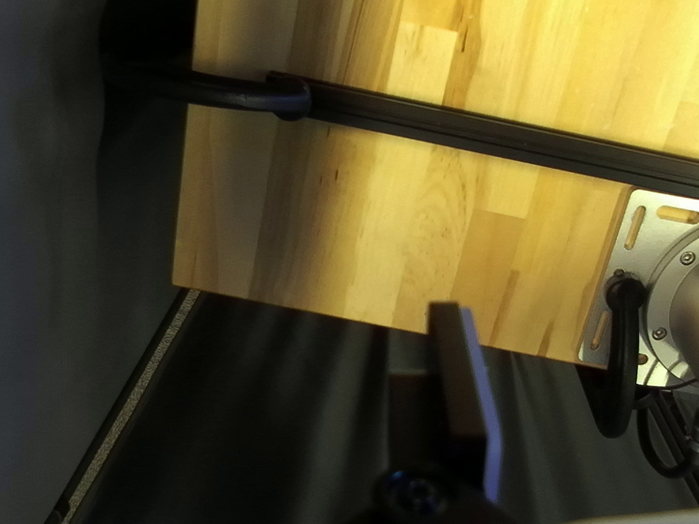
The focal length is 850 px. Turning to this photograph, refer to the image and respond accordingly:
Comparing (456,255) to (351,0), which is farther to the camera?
(456,255)

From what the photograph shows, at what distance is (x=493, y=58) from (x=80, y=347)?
1.415 ft

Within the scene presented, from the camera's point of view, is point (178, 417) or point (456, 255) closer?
point (456, 255)

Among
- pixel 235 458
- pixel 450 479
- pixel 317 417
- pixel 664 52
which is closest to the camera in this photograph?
pixel 450 479

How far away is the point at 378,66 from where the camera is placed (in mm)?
521

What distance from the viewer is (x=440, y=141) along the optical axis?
53.0 centimetres

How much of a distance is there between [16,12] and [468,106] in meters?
0.274

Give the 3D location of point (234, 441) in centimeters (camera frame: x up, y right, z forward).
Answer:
(-18.9, -12.0, 87.2)

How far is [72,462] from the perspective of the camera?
768 mm

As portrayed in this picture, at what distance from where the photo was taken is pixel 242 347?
1.014m

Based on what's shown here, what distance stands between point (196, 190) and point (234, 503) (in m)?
0.369

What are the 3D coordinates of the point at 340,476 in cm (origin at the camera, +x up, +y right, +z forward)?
(-22.0, -0.9, 84.8)

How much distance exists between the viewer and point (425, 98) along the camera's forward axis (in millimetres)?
526

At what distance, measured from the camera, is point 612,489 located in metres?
0.825

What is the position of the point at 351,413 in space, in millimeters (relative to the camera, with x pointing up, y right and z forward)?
(-171, 2, 937)

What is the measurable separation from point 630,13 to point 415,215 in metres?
0.172

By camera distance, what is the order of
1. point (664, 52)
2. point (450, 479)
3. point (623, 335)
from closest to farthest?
1. point (450, 479)
2. point (664, 52)
3. point (623, 335)

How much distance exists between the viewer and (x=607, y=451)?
87.8 centimetres

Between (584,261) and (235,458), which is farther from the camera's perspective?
(235,458)

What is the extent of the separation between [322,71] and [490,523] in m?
0.454

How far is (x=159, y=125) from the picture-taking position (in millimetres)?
822

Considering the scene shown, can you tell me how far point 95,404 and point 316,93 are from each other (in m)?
0.431

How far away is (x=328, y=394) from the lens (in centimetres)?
95.7
